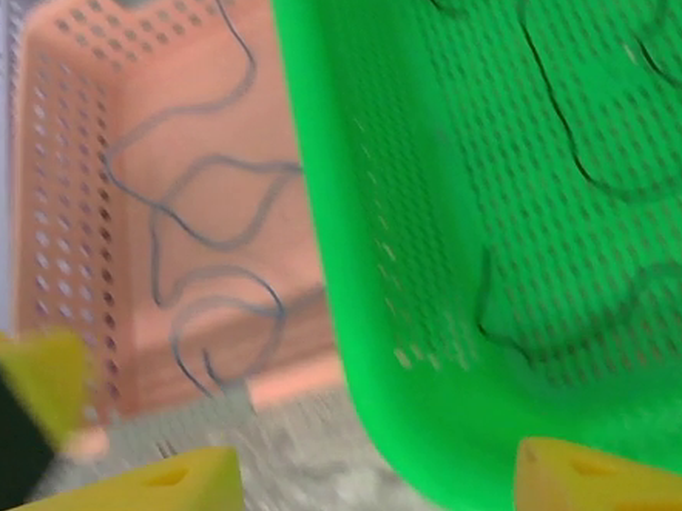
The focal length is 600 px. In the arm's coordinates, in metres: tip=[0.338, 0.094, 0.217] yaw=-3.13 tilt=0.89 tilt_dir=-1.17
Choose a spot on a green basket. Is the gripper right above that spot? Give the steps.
Green basket: at (579, 104)
Going straight down, the gripper lands at: (574, 465)
Offset right in the picture ≈ 0.027 m
Offset up in the picture ≈ 0.171 m
Picture right, in the arm's axes = (cos(yaw), sin(yaw)) = (cos(-3.13), sin(-3.13)) = (-1.000, -0.012)
Picture up, in the arm's axes = (-sin(yaw), cos(yaw)) = (0.012, -1.000)
Move = offset right × picture right + offset up × picture up = 0.027 × (-1.000, -0.012) + 0.171 × (0.012, -1.000) = (-0.025, -0.171) m
Goal = tip + move = (0.338, 0.094) + (-0.025, -0.171) = (0.313, -0.077) m
Distance to move = √((-0.025)² + (-0.171)²) = 0.173 m
Lined up (within 0.02 m)? 0.173 ≥ 0.02, so no
